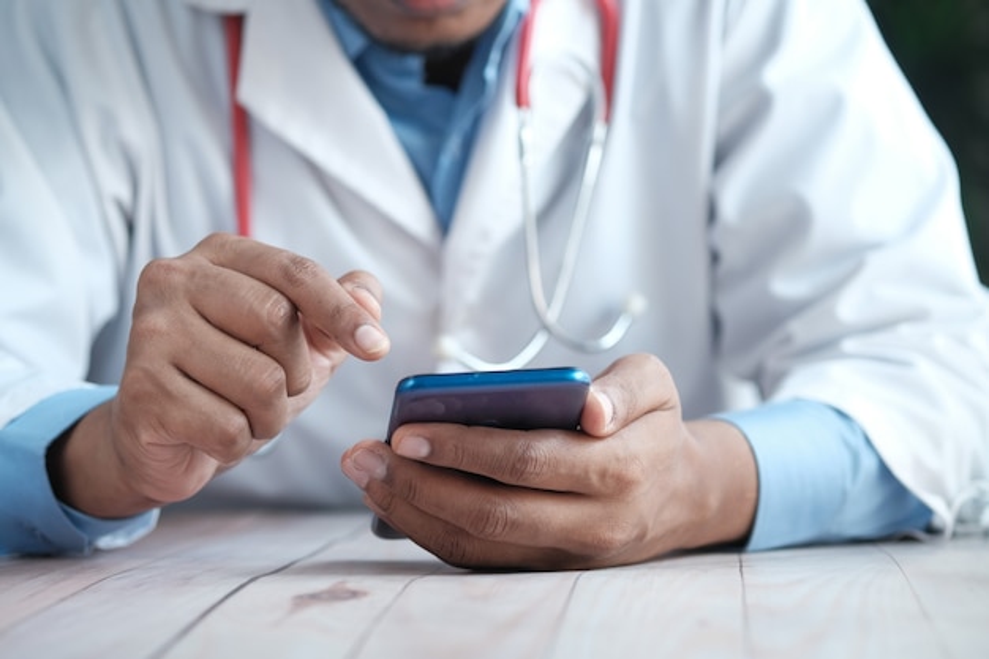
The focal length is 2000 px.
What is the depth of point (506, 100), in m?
1.089
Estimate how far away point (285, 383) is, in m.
0.821
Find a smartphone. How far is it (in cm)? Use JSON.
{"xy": [490, 403], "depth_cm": 77.2}
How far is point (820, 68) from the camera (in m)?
1.068
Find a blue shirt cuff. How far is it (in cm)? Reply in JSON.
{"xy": [820, 479], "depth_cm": 92.9}
